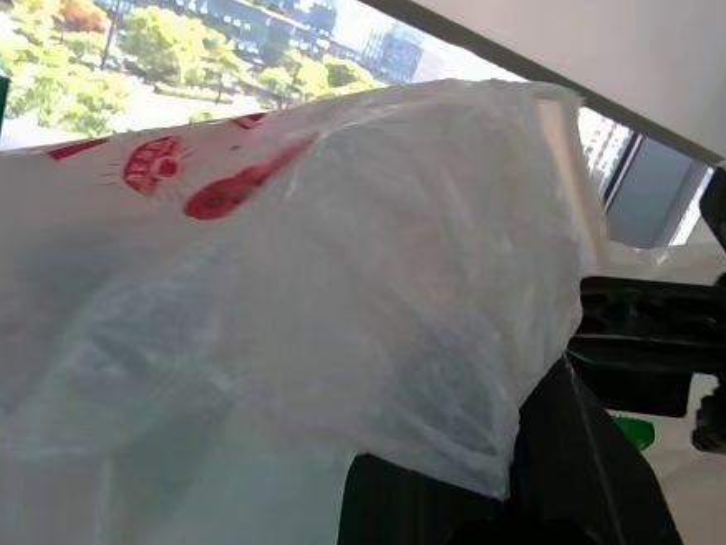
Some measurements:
**How far off is the surface at 466,355 from whoever took this picture (m)? A rough figure will do.**
~0.07 m

**Tell me the distance from the camera to the surface at 405,371. (in m) A rough figure will do.**
~0.07 m

**The surface at 594,497: less than 0.1 m from camera?**
yes

**I want to know how far the surface at 443,544 is from the camera. (in m) A rough figure will do.**
~0.06 m

**I need to know if the surface at 387,358 is closer than 0.12 m to the camera.**
yes

**Are the camera and the surface at 491,401 more than 0.03 m apart?**
yes

**what is distance between the surface at 387,358 and the surface at 443,544
(in m) A rough figure will do.**
~0.02 m

